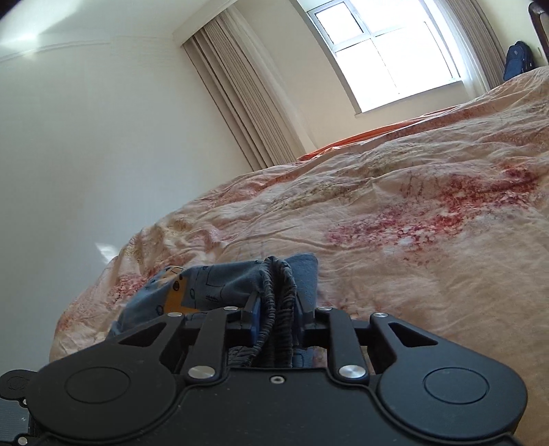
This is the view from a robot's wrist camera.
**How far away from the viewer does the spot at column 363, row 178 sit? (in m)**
0.371 m

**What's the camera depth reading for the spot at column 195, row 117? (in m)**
2.313 m

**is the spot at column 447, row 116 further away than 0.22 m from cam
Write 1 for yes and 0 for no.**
1

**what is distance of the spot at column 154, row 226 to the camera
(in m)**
0.731 m

